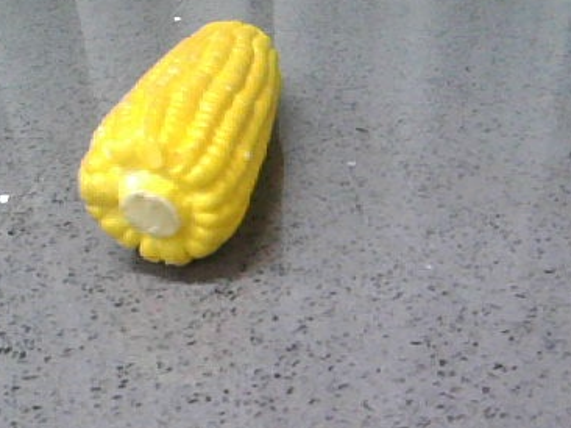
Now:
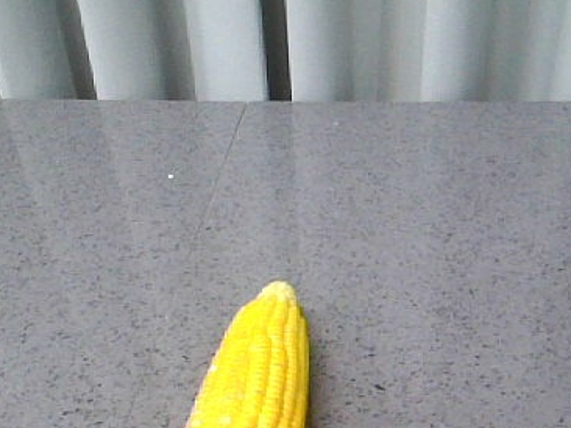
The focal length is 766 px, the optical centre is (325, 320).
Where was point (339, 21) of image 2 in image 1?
out of view
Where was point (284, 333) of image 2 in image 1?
[252, 39]
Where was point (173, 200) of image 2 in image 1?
[138, 5]
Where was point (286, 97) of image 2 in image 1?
out of view
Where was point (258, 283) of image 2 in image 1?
hidden
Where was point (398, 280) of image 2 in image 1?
[385, 60]
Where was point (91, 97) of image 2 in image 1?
out of view
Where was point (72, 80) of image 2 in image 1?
out of view
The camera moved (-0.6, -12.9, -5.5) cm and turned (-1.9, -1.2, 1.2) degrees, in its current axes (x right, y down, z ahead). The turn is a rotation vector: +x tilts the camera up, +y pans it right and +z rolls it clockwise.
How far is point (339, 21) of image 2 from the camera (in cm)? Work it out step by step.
Same point in image 1: out of view, so can't triangulate
Estimated depth ≈ 64.6 cm
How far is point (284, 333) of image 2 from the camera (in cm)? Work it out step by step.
Same point in image 1: (252, 39)
Lens distortion: small
Corrected for the turn = (252, 39) rotated by (1.9, 1.2, -1.2) degrees = (261, 12)
Parallax in y = 12 − 333 = -321 px
Pixels from centre = 12 − 320 = -308 px
Depth = (focal length × move down − pixels from centre × move ahead) / parallax = (766 × (-12.9) − (-308) × (-5.5)) / (-321) = (-9881.4 − 1694) / (-321) = -11575.4 / (-321) = 36.1 cm
